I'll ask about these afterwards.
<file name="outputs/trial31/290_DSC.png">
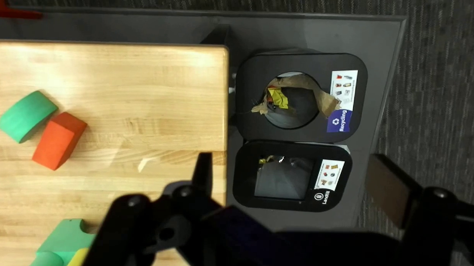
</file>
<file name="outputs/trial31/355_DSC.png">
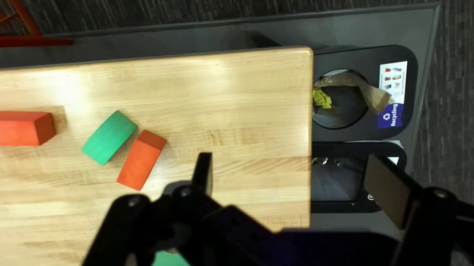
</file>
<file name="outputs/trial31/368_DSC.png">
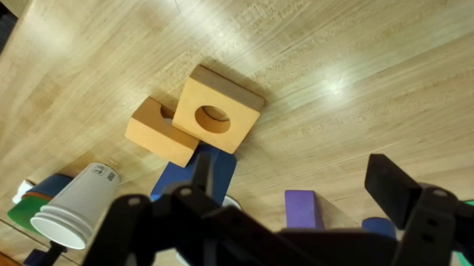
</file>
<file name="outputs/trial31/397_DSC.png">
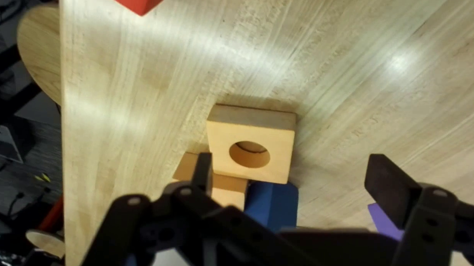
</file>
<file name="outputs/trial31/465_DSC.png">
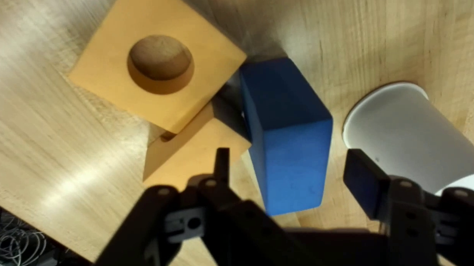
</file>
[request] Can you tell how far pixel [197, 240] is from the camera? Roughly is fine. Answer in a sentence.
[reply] From the viewpoint of this photo, pixel [197, 240] is 13 inches away.
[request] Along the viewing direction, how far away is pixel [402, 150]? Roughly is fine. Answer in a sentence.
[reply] The distance between the lens and pixel [402, 150] is 8 inches.
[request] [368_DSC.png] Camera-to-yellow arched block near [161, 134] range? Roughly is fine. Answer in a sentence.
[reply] The image puts the yellow arched block near [161, 134] at a depth of 12 inches.
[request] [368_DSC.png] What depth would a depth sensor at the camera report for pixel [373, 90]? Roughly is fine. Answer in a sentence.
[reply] The scene depth at pixel [373, 90] is 9 inches.
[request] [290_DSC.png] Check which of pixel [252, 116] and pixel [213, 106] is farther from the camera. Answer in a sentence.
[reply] Of pixel [252, 116] and pixel [213, 106], the more distant from the viewpoint is pixel [252, 116].
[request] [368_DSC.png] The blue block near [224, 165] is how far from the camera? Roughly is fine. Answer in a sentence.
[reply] The distance from the camera to the blue block near [224, 165] is 13 inches.
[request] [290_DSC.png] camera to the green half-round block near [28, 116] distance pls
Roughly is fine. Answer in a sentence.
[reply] Relative to the camera, the green half-round block near [28, 116] sits at a depth of 15 inches.
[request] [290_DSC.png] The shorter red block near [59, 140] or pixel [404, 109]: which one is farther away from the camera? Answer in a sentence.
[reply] Between the shorter red block near [59, 140] and pixel [404, 109], the one lying at greater depth is pixel [404, 109].
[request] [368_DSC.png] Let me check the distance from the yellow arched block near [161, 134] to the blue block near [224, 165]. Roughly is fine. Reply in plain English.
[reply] Straight-line distance, the yellow arched block near [161, 134] to the blue block near [224, 165]: 3 inches.
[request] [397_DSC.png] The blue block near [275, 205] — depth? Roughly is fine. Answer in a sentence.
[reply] The distance from the camera to the blue block near [275, 205] is 11 inches.
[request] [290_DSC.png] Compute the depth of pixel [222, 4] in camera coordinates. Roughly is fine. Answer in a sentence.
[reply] The distance from the camera to pixel [222, 4] is 50 inches.
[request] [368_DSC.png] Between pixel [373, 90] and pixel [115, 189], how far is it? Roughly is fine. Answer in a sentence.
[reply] The estimated distance from pixel [373, 90] to pixel [115, 189] is 16 inches.
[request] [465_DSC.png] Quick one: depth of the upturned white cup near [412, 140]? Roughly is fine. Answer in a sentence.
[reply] The camera is separated from the upturned white cup near [412, 140] by 8 inches.
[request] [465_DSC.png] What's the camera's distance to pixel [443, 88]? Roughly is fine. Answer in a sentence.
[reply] Looking through the camera, pixel [443, 88] is about 10 inches away.
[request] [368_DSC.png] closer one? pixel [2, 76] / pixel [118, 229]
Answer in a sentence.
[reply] From the camera's viewpoint, the closer of pixel [2, 76] and pixel [118, 229] is pixel [118, 229].
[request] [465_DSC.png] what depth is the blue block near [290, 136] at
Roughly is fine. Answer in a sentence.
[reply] Relative to the camera, the blue block near [290, 136] sits at a depth of 6 inches.
